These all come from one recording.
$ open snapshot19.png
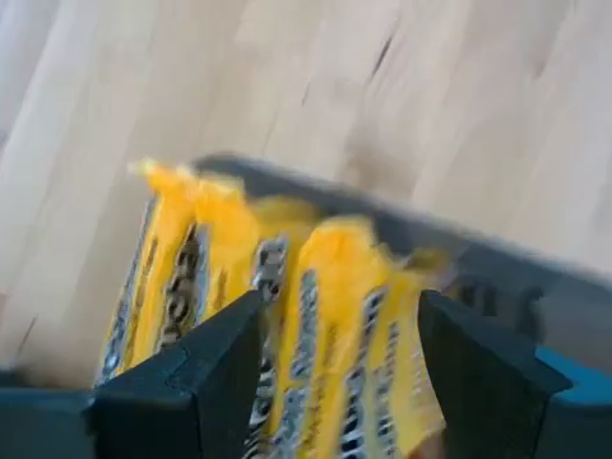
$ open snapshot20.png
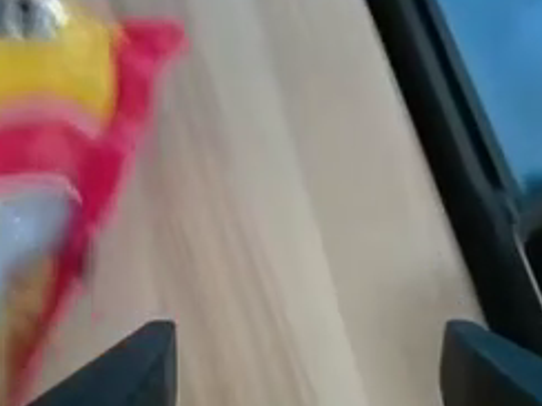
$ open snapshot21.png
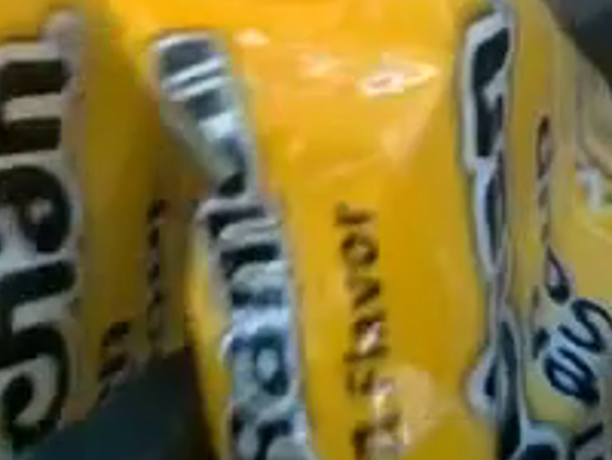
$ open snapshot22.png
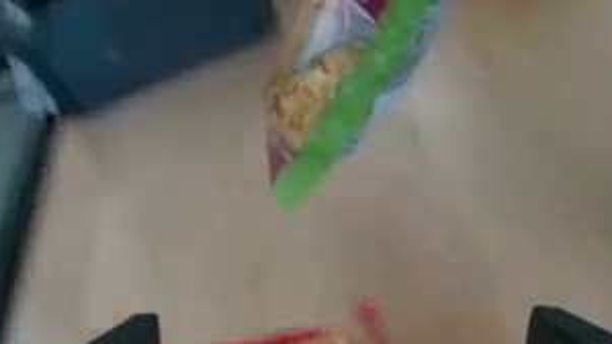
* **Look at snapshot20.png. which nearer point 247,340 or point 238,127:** Point 247,340.
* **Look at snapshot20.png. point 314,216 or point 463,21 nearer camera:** Point 314,216.
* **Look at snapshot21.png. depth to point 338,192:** 0.077 metres.
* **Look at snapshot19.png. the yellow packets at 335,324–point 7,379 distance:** 0.242 metres.
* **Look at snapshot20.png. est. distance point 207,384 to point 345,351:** 0.038 metres.
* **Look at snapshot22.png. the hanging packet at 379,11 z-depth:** 0.223 metres.
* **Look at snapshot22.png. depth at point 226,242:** 0.336 metres.
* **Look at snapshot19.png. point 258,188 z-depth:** 0.253 metres.
